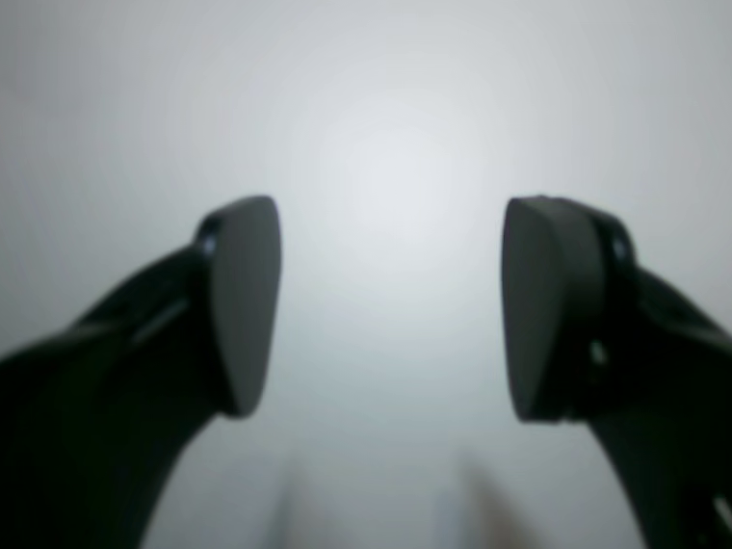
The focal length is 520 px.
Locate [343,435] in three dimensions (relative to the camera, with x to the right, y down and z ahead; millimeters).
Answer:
(-8, 61, 201)

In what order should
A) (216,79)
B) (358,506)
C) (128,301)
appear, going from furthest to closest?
(216,79) → (358,506) → (128,301)

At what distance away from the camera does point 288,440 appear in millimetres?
203

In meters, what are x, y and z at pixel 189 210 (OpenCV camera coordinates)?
(-0.080, -0.029, 0.244)

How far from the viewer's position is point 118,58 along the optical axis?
281mm

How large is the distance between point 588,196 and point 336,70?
13.6cm

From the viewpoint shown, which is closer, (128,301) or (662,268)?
(128,301)

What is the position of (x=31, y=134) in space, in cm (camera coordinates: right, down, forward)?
(-16.8, -7.1, 27.0)

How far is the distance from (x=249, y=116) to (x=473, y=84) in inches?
4.30

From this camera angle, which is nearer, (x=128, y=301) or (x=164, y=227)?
(x=128, y=301)

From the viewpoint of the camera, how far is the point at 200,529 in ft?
0.65

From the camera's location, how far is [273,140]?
9.87 inches

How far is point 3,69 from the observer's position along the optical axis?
0.29m

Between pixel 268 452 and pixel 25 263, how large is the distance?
144 mm

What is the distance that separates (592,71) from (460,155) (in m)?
0.08

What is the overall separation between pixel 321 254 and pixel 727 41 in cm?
21.7

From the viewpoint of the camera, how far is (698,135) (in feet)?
0.73

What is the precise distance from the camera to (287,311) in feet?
0.72

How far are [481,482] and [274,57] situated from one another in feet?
0.72

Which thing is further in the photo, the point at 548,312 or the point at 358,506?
the point at 358,506

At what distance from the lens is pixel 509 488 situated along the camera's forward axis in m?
0.19

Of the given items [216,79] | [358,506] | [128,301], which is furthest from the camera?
[216,79]

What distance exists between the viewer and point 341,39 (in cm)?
26.6
